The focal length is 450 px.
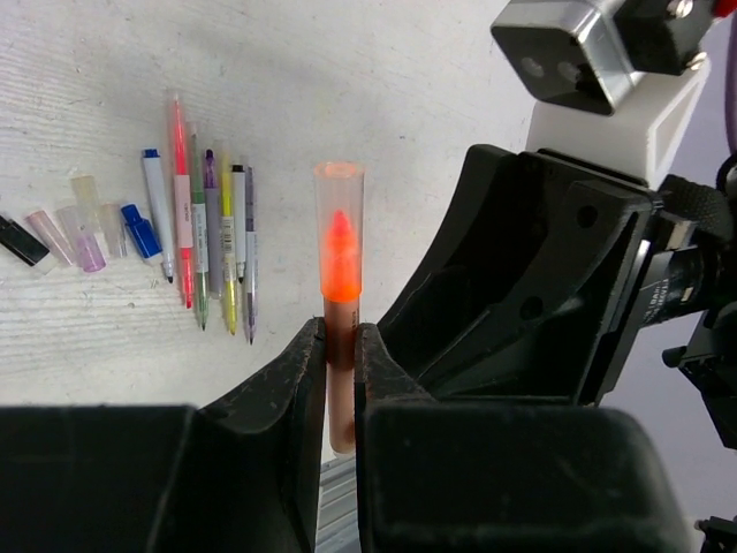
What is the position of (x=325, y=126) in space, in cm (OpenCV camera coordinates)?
(-2.9, -12.9, 37.6)

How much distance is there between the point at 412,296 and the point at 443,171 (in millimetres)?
355

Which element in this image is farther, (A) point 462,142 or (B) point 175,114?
(A) point 462,142

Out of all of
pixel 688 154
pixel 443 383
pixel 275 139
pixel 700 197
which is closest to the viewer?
pixel 443 383

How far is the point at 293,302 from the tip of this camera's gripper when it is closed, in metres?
0.251

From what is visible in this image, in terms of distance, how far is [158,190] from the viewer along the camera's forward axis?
0.933 feet

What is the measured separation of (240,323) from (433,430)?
13.53 inches

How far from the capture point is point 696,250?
0.612 feet

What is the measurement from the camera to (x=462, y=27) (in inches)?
18.64

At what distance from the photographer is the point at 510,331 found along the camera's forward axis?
5.91 inches

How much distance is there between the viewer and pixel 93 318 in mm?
281

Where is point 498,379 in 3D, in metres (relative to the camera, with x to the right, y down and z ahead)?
(0.051, 0.036, 0.166)

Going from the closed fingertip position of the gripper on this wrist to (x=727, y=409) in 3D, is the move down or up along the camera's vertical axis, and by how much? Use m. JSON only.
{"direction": "down", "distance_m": 0.043}

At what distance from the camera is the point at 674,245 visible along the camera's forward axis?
0.140 m

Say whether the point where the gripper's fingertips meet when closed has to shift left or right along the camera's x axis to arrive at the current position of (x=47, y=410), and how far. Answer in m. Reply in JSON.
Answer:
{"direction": "left", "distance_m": 0.019}

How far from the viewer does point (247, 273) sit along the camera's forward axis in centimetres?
34.7

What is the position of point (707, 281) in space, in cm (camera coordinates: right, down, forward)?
(14.9, 0.0, 19.1)

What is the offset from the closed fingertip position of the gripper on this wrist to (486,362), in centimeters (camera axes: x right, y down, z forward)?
(5.0, 1.2, 0.9)

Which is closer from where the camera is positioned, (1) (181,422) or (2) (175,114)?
(1) (181,422)

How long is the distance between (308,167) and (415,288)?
220 millimetres

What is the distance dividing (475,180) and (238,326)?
0.241m

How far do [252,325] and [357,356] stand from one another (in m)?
0.266

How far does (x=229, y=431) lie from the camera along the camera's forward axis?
4.3 cm

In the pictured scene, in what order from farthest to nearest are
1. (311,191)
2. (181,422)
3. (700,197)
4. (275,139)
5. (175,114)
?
(311,191), (275,139), (175,114), (700,197), (181,422)

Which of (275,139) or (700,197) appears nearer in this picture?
(700,197)

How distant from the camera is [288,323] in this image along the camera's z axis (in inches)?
15.60

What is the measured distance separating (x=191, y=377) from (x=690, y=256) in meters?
0.317
